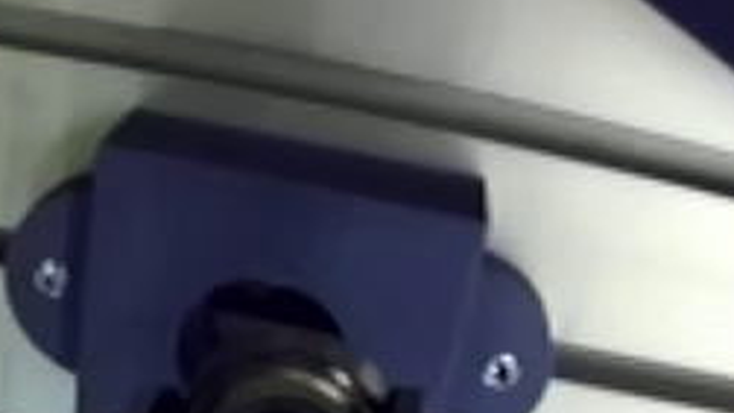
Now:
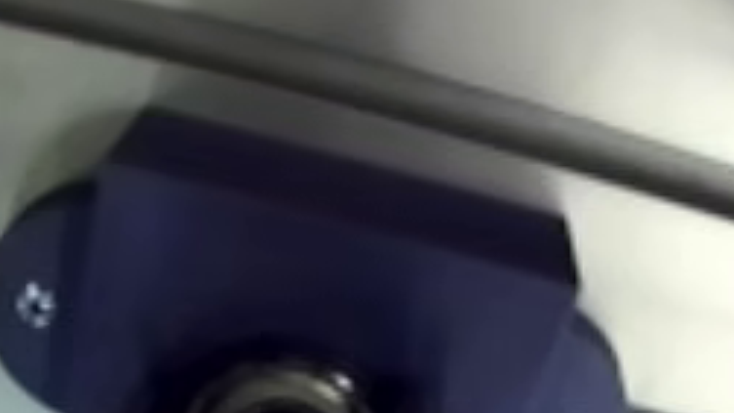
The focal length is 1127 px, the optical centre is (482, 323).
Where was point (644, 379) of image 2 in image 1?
[566, 318]
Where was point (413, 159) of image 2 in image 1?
[353, 139]
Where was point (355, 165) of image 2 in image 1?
[304, 145]
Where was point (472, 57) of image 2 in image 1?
[393, 49]
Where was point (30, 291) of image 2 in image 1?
[46, 267]
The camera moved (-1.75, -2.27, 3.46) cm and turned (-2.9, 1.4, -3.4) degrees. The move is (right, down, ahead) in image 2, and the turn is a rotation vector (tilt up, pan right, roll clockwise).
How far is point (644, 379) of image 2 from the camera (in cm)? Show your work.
Same point in image 1: (566, 318)
Lens distortion: small
Without the rotation = (566, 318) rotated by (2.9, -1.4, 3.4) degrees = (540, 265)
Shift in y = 265 − 379 = -114 px
Pixels from centre = 265 − 323 = -58 px
Depth = (focal length × move down − pixels from centre × move ahead) / shift = (1127 × (-2.27) − (-58) × 3.46) / (-114) = (-2558.29 − (-200.68)) / (-114) = -2357.61 / (-114) = 20.7 cm
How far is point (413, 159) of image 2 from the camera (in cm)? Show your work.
Same point in image 1: (353, 139)
Lens distortion: small
Without the rotation = (353, 139) rotated by (2.9, -1.4, 3.4) degrees = (337, 71)
Shift in y = 71 − 159 = -88 px
Pixels from centre = 71 − 323 = -252 px
Depth = (focal length × move down − pixels from centre × move ahead) / shift = (1127 × (-2.27) − (-252) × 3.46) / (-88) = (-2558.29 − (-871.92)) / (-88) = -1686.37 / (-88) = 19.2 cm
